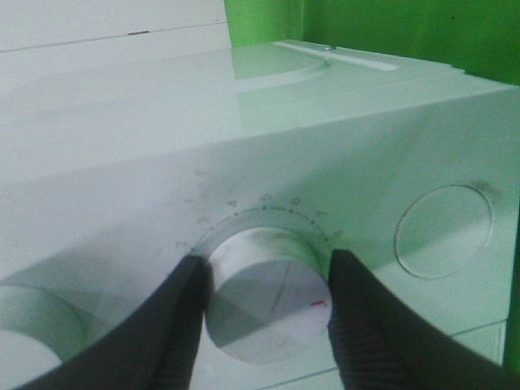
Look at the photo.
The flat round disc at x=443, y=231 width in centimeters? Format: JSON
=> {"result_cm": 3.5}
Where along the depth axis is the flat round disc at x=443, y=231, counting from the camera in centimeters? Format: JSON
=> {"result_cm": 13.3}
